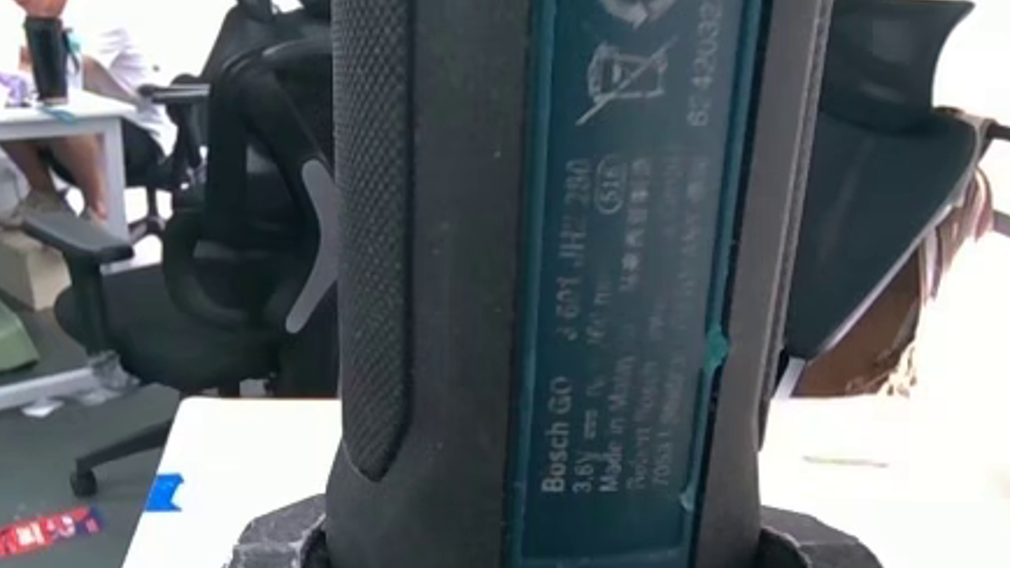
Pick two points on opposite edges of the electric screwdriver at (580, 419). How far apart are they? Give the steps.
Real size ≈ 3.2 cm
Edge pixels: (346, 418), (760, 421)
Size in the image = √((760 - 346)² + (421 - 418)²) = 414 px
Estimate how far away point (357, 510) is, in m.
0.074
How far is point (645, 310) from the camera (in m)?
0.062
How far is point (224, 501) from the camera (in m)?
0.535
